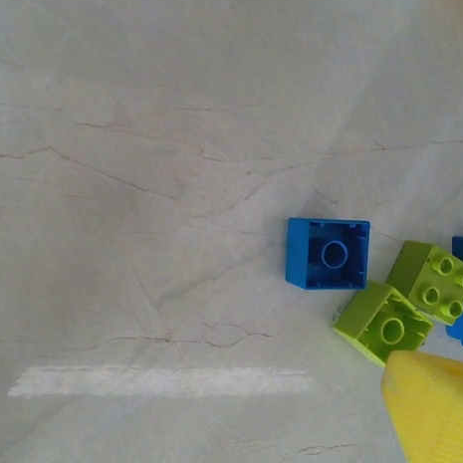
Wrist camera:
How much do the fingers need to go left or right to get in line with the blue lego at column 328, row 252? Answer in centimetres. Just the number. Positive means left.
-6.7
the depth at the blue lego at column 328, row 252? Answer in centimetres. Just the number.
18.1
